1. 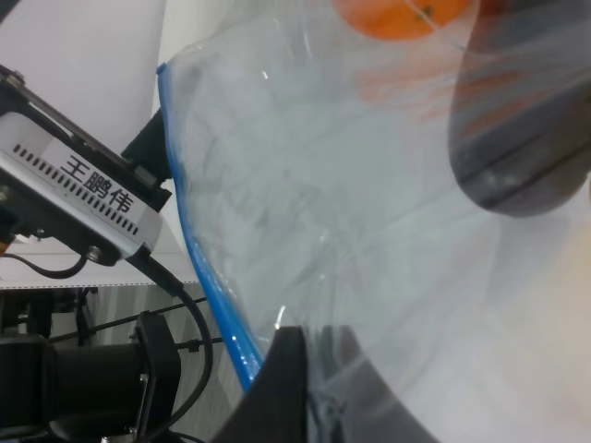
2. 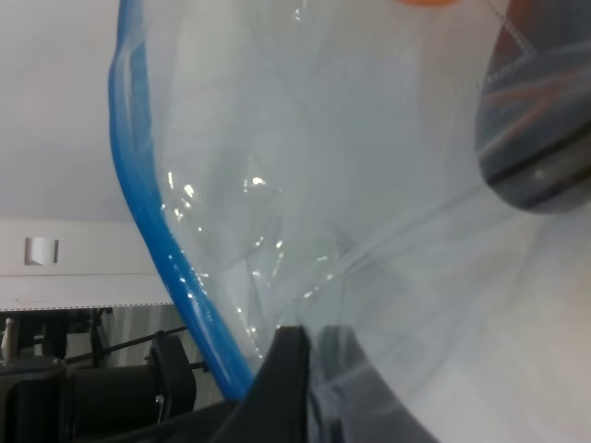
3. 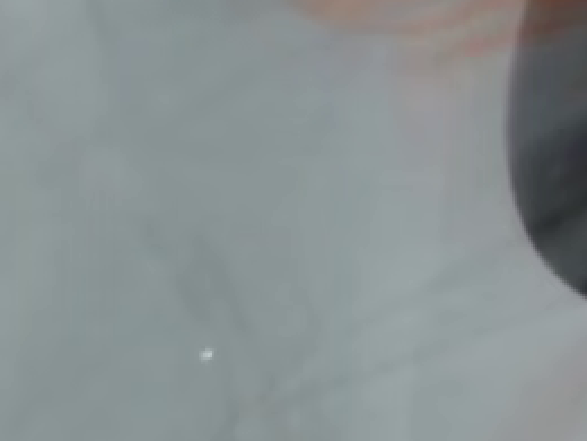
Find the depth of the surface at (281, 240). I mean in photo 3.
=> 37.2 centimeters.
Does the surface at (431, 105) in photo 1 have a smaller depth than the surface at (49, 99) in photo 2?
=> Yep.
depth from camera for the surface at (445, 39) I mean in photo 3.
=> 34.2 centimeters.
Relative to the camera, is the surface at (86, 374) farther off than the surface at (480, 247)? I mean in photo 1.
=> Yep.
